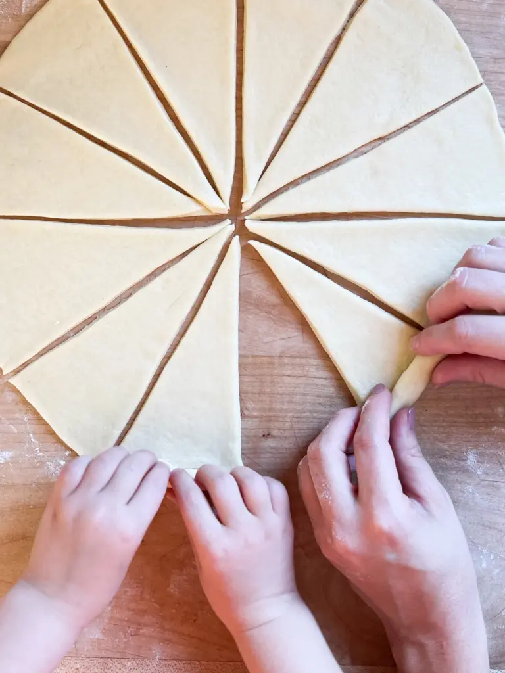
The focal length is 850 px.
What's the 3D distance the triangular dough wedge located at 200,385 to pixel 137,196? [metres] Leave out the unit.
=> 0.129
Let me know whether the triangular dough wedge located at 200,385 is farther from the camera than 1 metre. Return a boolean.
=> false
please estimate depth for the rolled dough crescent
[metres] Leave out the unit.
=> 0.532
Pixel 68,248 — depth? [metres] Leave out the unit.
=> 0.547
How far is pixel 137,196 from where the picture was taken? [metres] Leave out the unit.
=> 0.549
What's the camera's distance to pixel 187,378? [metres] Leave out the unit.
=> 0.538
